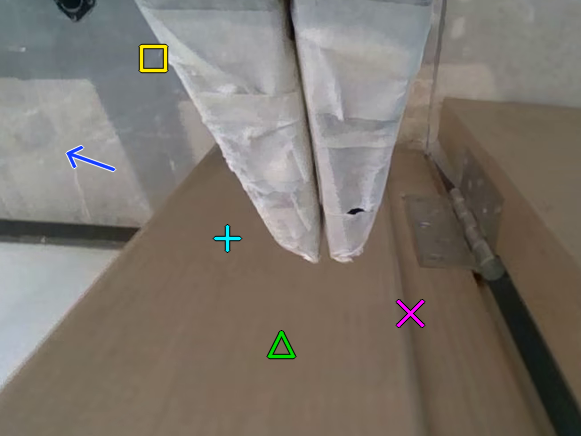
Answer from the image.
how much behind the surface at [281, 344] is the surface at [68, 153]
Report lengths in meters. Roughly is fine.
0.48 meters

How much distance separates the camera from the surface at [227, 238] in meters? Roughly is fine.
0.43 meters

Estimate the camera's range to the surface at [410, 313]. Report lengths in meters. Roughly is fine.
0.35 meters

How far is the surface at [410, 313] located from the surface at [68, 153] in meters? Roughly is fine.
0.58 meters

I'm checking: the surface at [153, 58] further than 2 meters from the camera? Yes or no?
no

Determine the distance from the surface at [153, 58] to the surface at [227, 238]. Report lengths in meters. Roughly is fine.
0.38 meters

